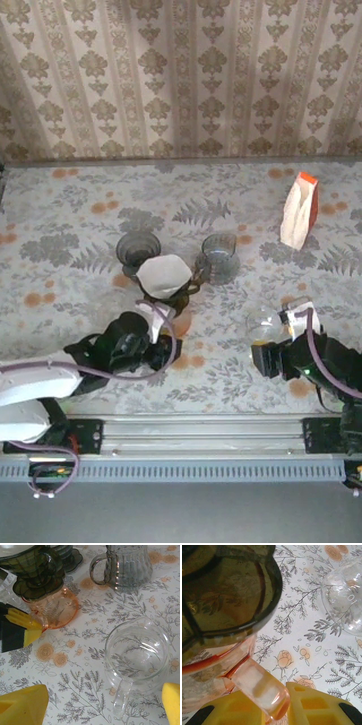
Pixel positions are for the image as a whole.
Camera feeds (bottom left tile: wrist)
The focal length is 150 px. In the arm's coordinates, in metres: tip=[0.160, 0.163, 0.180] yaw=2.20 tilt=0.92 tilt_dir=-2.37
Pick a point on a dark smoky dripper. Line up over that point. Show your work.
Dark smoky dripper: at (32, 567)
Where the gripper would land: (124, 701)
Error right in the picture ≈ -0.103 m
Error up in the picture ≈ 0.169 m
Picture right, in the arm's axes = (cos(yaw), sin(yaw)) = (cos(2.20), sin(2.20)) = (-0.589, 0.808)
Picture up, in the arm's axes = (-sin(yaw), cos(yaw)) = (-0.808, -0.589)
Move = error right · picture right + error up · picture up = -0.103 · (-0.589, 0.808) + 0.169 · (-0.808, -0.589) = (-0.076, -0.183) m
Goal = tip + move = (0.160, 0.163) + (-0.076, -0.183) = (0.084, -0.020) m
Length of the move = √((-0.076)² + (-0.183)²) = 0.198 m
Lined up before the move (within 0.02 m)? 0.198 ≥ 0.02, so no
